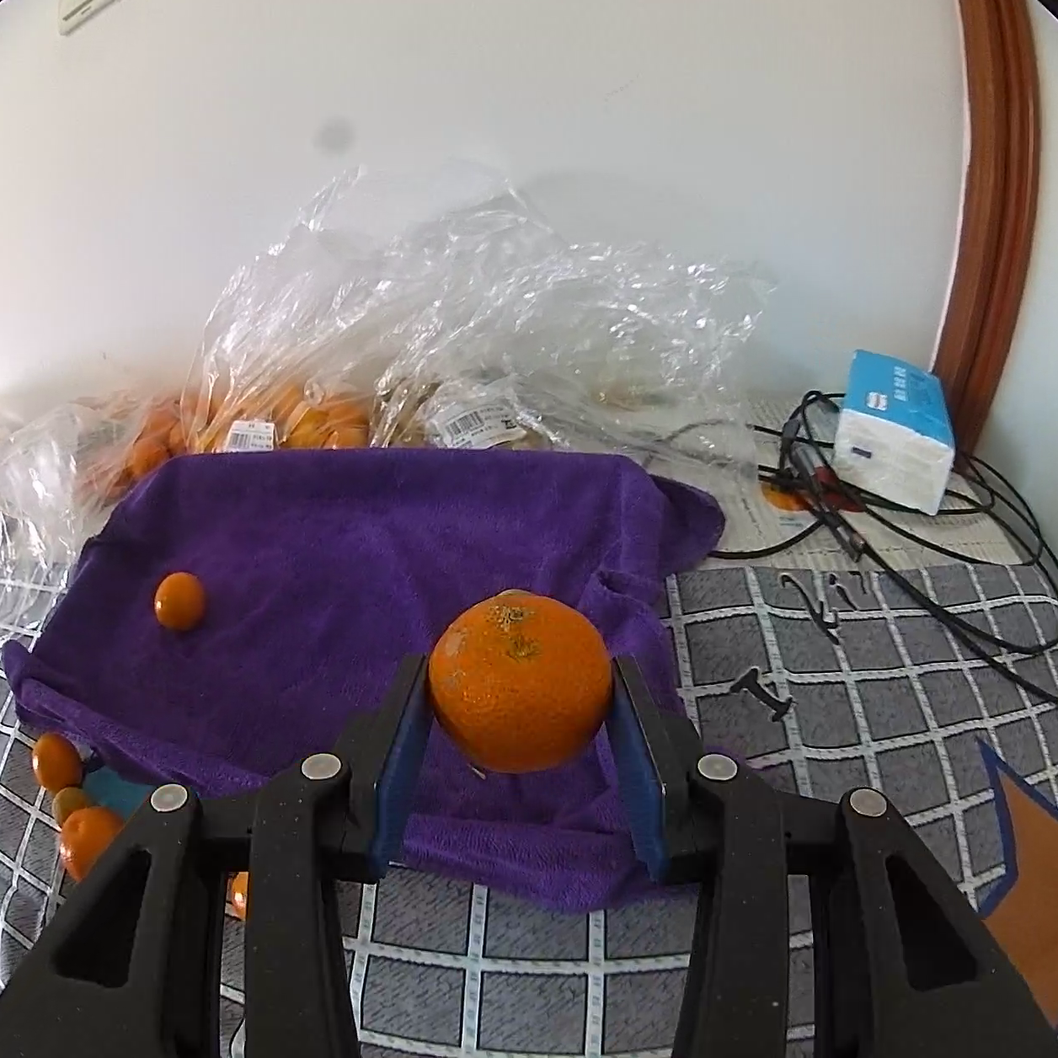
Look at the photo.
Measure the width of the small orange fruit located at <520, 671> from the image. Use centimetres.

3.9 centimetres or so.

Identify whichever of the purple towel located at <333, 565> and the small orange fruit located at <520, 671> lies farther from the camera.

the purple towel

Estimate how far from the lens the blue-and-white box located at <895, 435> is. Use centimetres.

The blue-and-white box located at <895, 435> sits about 26.9 centimetres away.

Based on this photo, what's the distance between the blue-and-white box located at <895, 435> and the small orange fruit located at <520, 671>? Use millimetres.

Estimated: 311 millimetres.

